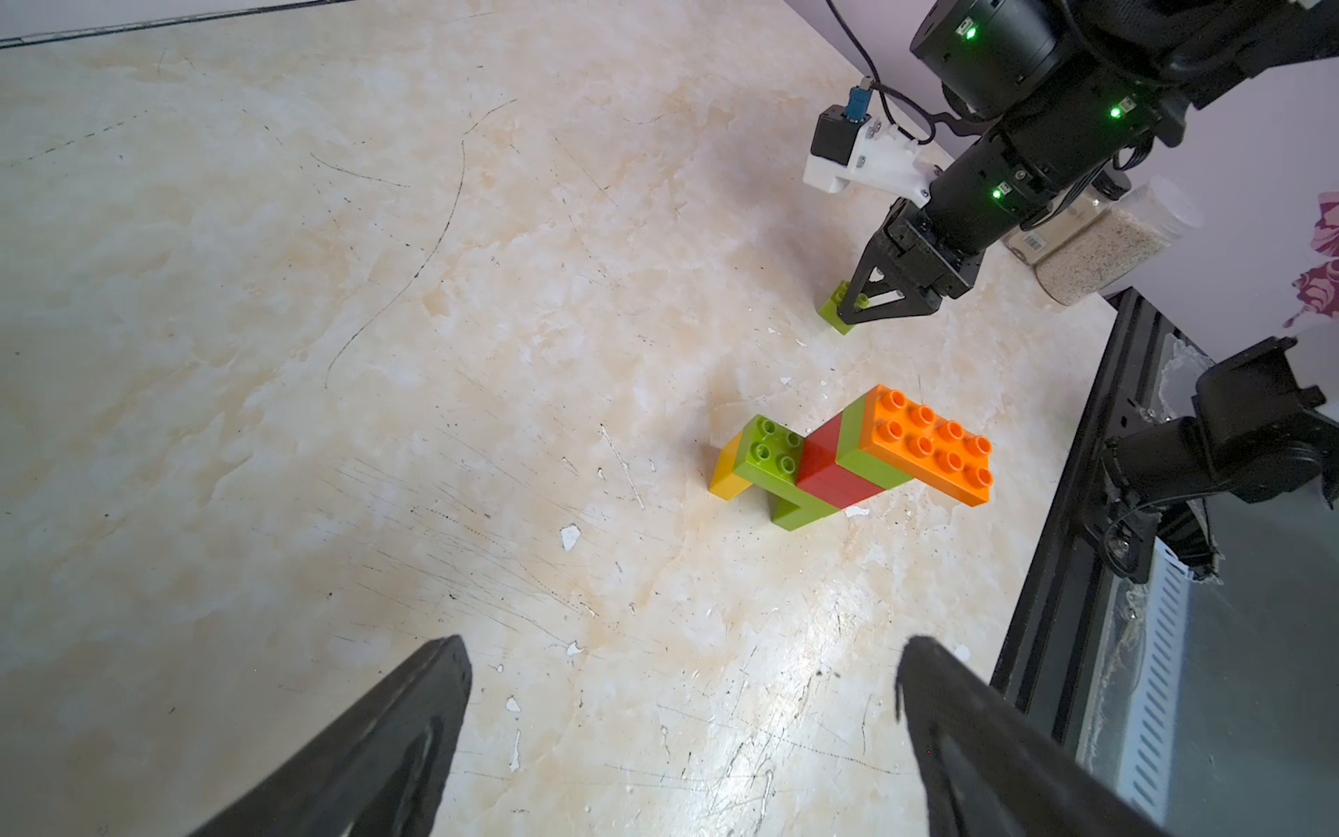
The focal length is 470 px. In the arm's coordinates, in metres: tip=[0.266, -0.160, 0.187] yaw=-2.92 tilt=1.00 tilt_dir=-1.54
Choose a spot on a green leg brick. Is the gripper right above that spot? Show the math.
Green leg brick: pixel (862, 463)
Going straight down, the gripper lands at: (579, 671)
Error right in the picture ≈ 0.116 m
Error up in the picture ≈ 0.082 m
Picture right, in the arm's axes = (cos(yaw), sin(yaw)) = (cos(-2.92), sin(-2.92)) = (-0.976, -0.220)
Picture up, in the arm's axes = (-sin(yaw), cos(yaw)) = (0.220, -0.976)
Move = error right * picture right + error up * picture up = 0.116 * (-0.976, -0.220) + 0.082 * (0.220, -0.976) = (-0.095, -0.106) m
Goal = tip + move = (0.266, -0.160) + (-0.095, -0.106) = (0.171, -0.266) m
Distance to move = sqrt((-0.095)^2 + (-0.106)^2) = 0.142 m
Lined up (within 0.02 m)? 0.142 >= 0.02, so no
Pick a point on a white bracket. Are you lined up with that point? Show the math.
White bracket: pixel (881, 164)
Going straight down, the gripper lands at: (579, 671)
Error right in the picture ≈ 0.173 m
Error up in the picture ≈ 0.294 m
Picture right, in the arm's axes = (cos(yaw), sin(yaw)) = (cos(-2.92), sin(-2.92)) = (-0.976, -0.220)
Picture up, in the arm's axes = (-sin(yaw), cos(yaw)) = (0.220, -0.976)
Move = error right * picture right + error up * picture up = 0.173 * (-0.976, -0.220) + 0.294 * (0.220, -0.976) = (-0.104, -0.325) m
Goal = tip + move = (0.266, -0.160) + (-0.104, -0.325) = (0.162, -0.485) m
Distance to move = sqrt((-0.104)^2 + (-0.325)^2) = 0.341 m
Lined up (within 0.02 m)? 0.341 >= 0.02, so no
